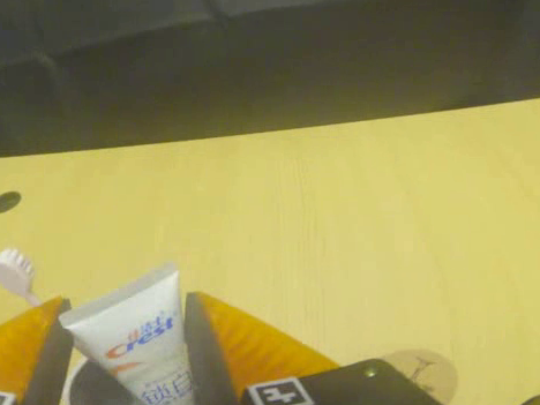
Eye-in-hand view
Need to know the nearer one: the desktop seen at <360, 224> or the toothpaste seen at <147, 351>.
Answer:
toothpaste
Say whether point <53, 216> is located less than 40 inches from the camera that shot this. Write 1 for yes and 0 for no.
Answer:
1
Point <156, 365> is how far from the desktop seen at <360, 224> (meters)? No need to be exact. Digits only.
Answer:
0.27
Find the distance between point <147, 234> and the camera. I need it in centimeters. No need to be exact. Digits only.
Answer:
37
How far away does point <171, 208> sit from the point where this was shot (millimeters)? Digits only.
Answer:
395
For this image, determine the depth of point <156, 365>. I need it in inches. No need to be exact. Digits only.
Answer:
5
